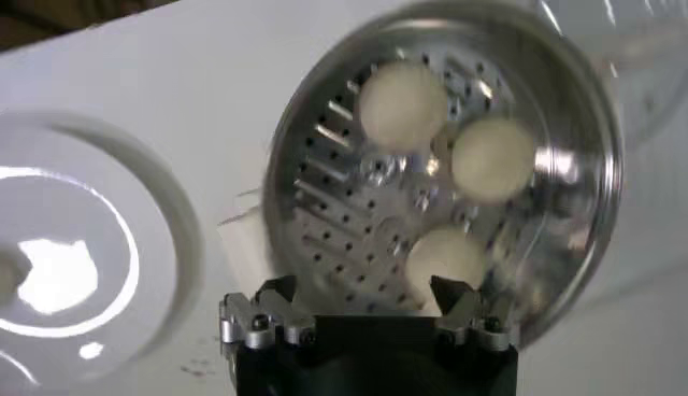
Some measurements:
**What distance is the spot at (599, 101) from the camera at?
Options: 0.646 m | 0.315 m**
0.315 m

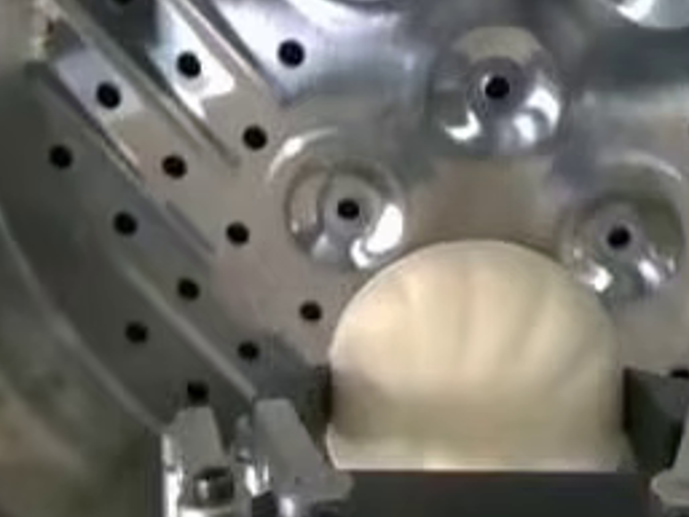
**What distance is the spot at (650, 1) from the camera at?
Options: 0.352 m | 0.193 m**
0.193 m

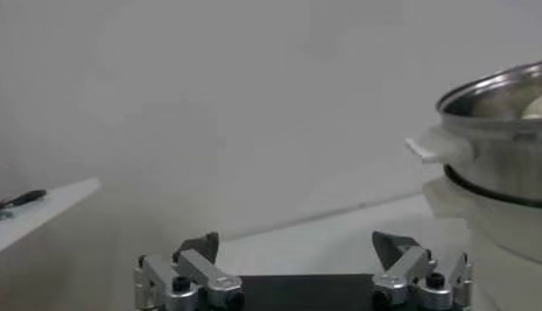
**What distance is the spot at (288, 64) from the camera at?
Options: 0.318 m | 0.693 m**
0.693 m

